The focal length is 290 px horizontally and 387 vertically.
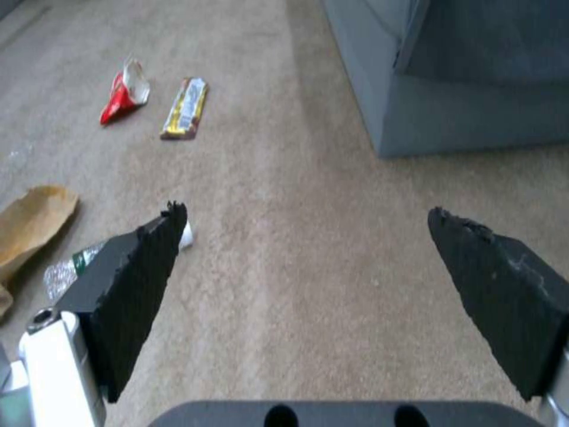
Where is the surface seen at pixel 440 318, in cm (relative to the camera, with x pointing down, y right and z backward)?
(9.8, 19.5, -36.0)

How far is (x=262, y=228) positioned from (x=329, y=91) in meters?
0.34

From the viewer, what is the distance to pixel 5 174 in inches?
22.83

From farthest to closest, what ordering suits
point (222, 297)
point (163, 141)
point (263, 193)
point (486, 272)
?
point (163, 141) → point (263, 193) → point (222, 297) → point (486, 272)

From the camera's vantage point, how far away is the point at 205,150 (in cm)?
58.1

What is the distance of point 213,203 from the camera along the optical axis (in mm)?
497

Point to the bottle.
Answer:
(71, 270)

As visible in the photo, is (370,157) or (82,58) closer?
(370,157)

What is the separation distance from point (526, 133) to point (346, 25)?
0.38 meters

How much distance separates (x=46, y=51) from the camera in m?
0.93

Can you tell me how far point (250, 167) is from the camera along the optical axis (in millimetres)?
542

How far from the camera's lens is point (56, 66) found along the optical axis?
2.810 ft

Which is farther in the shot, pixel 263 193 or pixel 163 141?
pixel 163 141

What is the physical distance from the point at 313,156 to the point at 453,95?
238 mm

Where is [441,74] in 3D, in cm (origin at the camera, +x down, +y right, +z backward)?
(-13.9, 20.9, -38.2)

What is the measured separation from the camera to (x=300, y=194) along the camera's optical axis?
1.627 ft

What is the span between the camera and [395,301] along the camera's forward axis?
377 mm

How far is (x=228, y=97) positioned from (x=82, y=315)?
0.67 meters
